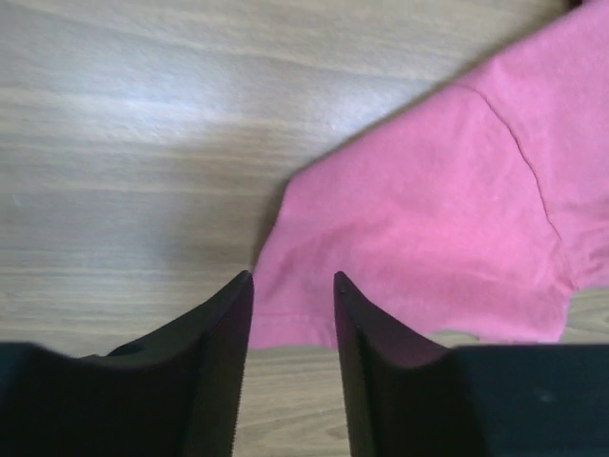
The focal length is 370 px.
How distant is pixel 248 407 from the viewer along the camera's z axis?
21.9cm

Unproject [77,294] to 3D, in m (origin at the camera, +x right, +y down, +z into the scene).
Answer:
(-0.113, 0.030, 0.182)

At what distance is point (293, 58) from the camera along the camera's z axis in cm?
18.0

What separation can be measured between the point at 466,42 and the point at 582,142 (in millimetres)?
100

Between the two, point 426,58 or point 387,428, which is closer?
point 387,428

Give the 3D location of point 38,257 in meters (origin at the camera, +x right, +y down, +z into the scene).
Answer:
(-0.127, 0.012, 0.174)

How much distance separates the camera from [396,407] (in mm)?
54

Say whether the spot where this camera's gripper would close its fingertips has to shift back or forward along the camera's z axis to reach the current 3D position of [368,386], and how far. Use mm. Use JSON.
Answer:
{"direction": "back", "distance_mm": 82}

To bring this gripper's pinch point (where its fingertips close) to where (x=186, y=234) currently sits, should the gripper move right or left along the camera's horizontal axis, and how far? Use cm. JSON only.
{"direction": "left", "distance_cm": 5.5}

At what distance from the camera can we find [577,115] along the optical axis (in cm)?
22.0

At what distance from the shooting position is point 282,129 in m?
0.187

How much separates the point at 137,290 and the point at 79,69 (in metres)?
0.105

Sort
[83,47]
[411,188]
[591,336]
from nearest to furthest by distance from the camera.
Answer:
[83,47], [411,188], [591,336]

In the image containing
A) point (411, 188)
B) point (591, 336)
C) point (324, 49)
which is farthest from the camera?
point (591, 336)

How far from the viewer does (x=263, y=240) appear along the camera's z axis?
0.198 metres

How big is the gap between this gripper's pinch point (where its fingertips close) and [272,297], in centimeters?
6.1

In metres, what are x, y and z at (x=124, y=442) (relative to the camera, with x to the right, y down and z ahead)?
(-0.026, 0.030, 0.052)

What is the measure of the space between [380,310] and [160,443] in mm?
62

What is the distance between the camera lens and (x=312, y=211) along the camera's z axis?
0.199 meters

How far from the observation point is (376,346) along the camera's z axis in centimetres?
7.6

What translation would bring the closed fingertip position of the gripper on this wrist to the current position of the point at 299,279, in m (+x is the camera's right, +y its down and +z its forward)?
(0.002, 0.007, 0.058)

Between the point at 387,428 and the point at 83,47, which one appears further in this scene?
the point at 83,47

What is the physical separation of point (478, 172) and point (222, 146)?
0.477ft

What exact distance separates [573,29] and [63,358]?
25.7 centimetres

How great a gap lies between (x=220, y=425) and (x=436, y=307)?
171 mm

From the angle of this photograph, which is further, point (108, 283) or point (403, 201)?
point (403, 201)

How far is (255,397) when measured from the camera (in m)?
0.219
